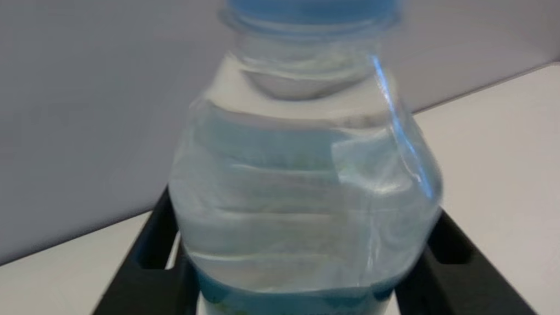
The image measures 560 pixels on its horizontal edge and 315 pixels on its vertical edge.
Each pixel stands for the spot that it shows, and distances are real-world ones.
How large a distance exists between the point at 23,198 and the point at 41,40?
83 mm

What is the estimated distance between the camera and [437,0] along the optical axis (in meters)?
0.27

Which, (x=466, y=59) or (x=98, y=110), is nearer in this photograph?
(x=98, y=110)

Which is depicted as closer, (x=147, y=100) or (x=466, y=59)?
(x=147, y=100)

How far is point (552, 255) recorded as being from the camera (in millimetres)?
229

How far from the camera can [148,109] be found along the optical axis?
18.7 cm

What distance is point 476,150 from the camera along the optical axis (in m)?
0.31

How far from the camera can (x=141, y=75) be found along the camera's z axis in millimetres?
174

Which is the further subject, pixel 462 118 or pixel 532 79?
pixel 532 79

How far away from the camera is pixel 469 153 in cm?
30.7

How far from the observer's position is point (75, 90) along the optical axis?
0.524 feet

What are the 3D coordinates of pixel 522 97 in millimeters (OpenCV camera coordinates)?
(260, -64, 393)

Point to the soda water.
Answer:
[303,189]

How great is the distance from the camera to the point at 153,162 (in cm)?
20.8

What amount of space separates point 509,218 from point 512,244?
0.99 inches

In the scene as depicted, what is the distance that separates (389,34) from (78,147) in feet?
0.71

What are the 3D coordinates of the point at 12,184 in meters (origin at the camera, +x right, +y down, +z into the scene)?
(-0.132, 0.013, 0.167)

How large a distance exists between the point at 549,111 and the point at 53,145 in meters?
0.44
